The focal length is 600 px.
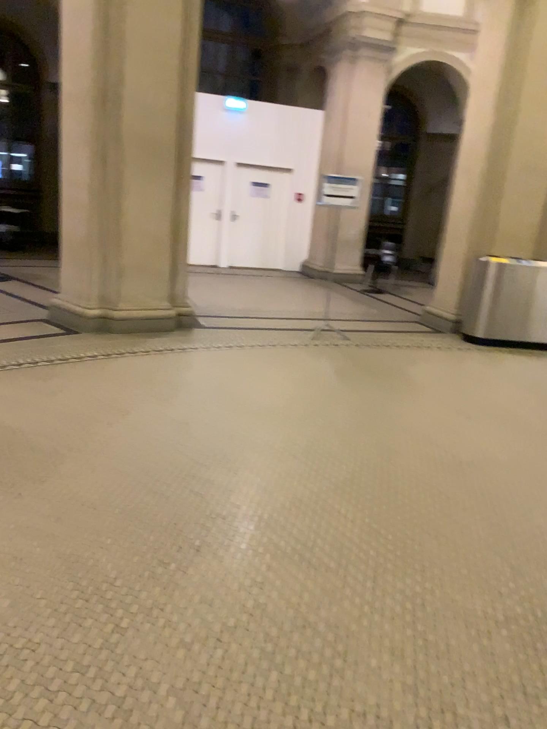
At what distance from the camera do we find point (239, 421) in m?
4.03

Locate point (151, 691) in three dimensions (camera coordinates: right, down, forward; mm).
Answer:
(-370, 1023, 1833)

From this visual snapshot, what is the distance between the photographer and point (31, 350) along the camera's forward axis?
4.87 meters

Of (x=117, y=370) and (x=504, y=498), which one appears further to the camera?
(x=117, y=370)

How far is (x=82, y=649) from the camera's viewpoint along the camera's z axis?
6.45 ft

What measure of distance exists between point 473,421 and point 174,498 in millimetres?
2552

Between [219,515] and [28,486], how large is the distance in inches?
37.3

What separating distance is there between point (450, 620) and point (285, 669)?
707 mm

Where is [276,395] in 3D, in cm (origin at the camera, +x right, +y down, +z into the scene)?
(3, 30, 461)

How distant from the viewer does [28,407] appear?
3.89 metres

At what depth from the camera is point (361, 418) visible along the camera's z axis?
4.34 meters

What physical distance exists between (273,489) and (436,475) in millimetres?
1019

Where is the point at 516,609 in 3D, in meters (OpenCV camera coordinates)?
(0.97, 1.01, 2.40)

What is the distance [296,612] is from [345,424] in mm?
2059

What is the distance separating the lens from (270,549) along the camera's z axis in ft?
8.58

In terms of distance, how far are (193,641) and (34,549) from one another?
828mm

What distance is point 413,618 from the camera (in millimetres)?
2275

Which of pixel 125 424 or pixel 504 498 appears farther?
pixel 125 424

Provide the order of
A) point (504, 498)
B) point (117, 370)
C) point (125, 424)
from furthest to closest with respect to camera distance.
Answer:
point (117, 370) → point (125, 424) → point (504, 498)

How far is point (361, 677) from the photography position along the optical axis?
1.96 m

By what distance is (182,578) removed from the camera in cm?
237

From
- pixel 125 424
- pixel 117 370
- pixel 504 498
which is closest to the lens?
pixel 504 498
